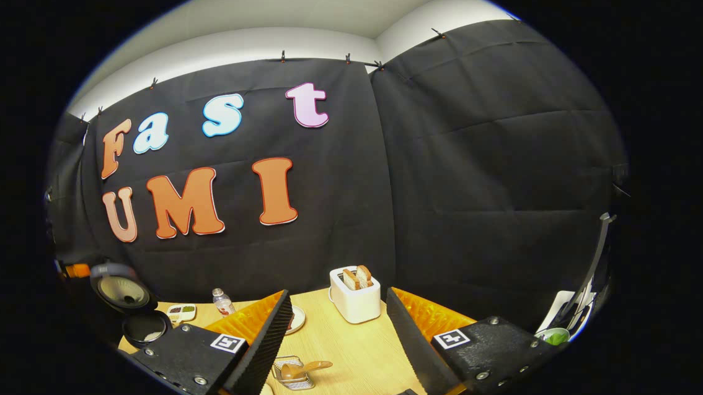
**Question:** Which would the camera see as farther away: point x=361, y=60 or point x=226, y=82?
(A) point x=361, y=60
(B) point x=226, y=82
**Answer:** (A) point x=361, y=60

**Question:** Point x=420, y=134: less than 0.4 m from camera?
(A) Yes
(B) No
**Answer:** (B) No

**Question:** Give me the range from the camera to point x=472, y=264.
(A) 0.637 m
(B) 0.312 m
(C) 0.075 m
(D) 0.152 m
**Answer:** (A) 0.637 m

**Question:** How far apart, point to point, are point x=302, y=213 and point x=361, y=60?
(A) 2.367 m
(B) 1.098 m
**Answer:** (B) 1.098 m

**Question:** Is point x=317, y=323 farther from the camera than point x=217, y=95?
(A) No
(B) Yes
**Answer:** (A) No

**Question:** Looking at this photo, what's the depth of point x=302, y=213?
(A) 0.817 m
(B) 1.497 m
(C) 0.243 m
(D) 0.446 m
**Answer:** (A) 0.817 m

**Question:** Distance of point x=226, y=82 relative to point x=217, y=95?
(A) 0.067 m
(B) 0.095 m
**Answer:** (B) 0.095 m

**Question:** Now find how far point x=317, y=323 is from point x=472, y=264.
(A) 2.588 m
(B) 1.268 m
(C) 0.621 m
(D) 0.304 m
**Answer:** (C) 0.621 m

